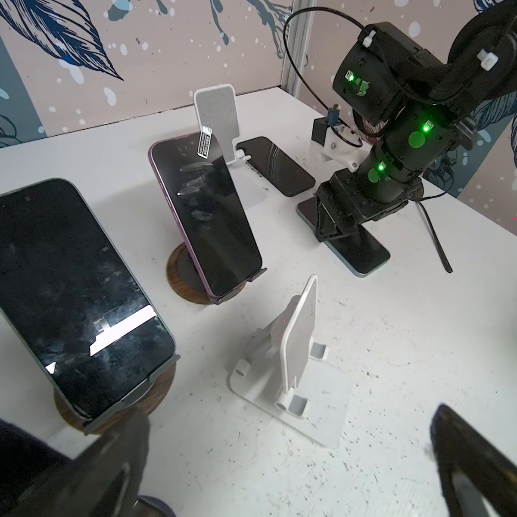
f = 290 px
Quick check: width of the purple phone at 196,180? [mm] 69 mm.
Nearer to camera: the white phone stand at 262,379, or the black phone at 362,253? The white phone stand.
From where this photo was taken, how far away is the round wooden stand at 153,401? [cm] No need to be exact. 25 cm.
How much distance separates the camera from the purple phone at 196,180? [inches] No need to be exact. 11 in.
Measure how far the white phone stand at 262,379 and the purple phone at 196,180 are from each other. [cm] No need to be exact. 19 cm.
